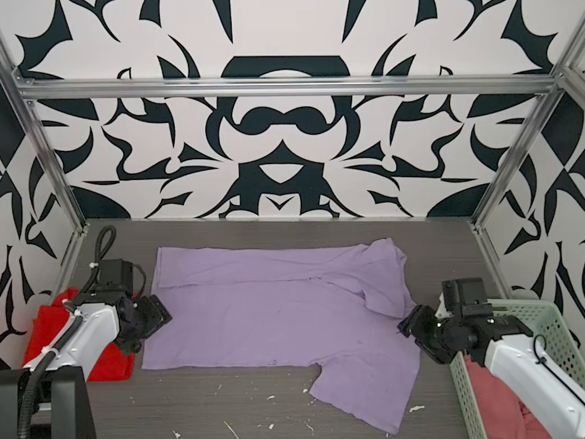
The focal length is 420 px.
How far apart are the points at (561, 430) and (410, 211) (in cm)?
87.3
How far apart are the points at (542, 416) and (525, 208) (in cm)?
72.8
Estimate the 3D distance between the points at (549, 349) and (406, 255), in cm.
38.4
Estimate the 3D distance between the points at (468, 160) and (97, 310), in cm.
100.3
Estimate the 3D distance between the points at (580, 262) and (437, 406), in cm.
42.6
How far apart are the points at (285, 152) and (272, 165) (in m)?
0.051
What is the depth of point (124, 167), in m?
1.143
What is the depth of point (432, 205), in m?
1.248
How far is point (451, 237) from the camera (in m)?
1.221
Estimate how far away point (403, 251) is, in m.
1.148
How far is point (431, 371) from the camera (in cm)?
92.8
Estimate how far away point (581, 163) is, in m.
0.902
